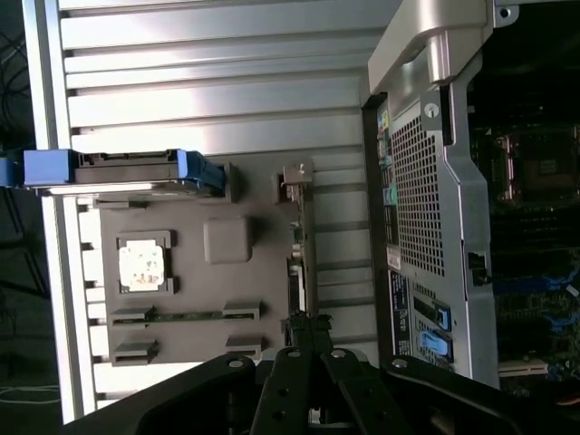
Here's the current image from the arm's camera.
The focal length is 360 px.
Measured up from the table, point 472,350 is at 15.5 centimeters.
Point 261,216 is 0.0 centimeters above the table.
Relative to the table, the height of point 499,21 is 15.5 centimeters.
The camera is 36.2 centimeters above the table.
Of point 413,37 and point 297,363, point 297,363 is higher.
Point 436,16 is 15.7 centimeters above the table.
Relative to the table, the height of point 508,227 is 0.0 centimeters.
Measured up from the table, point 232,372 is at 26.6 centimeters.
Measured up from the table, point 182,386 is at 27.4 centimeters.
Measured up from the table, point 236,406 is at 26.5 centimeters.
